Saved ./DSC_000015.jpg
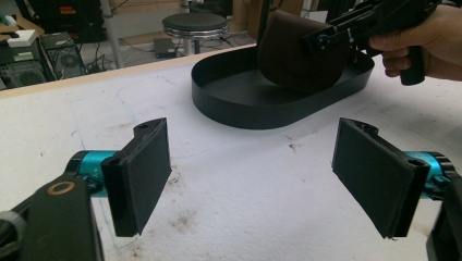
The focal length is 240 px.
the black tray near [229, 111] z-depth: 25.2 centimetres.
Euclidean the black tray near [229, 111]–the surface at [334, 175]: 11.9 centimetres.
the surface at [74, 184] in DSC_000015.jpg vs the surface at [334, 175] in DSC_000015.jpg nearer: The surface at [74, 184] in DSC_000015.jpg.
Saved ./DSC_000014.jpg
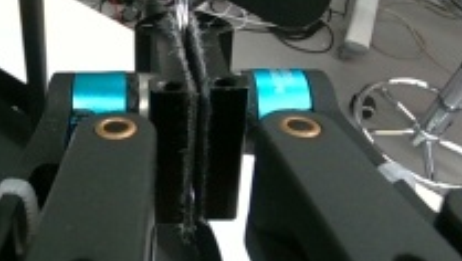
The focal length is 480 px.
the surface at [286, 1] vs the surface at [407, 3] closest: The surface at [286, 1].
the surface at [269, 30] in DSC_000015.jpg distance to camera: 28.3 centimetres.
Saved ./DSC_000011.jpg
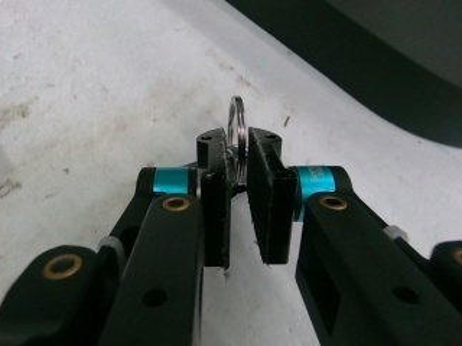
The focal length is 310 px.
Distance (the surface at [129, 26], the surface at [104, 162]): 6.7 centimetres.
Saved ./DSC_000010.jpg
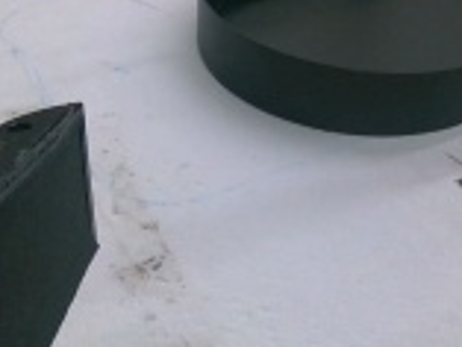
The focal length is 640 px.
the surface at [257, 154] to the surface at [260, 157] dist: 0.2 centimetres.
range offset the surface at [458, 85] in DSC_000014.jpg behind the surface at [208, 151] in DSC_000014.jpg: 95.8 centimetres.
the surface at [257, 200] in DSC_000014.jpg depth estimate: 8.1 centimetres.
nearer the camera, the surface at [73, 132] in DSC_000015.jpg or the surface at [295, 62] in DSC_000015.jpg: The surface at [73, 132] in DSC_000015.jpg.
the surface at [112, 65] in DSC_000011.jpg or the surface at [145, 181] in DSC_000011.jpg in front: The surface at [145, 181] in DSC_000011.jpg.
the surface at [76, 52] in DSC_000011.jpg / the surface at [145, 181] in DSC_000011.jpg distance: 8.2 centimetres.
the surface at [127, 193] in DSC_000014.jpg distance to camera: 6.1 centimetres.
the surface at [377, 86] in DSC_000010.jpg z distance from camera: 24.4 centimetres.
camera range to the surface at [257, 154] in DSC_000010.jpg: 25.0 centimetres.
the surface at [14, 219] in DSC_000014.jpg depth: 5.8 centimetres.
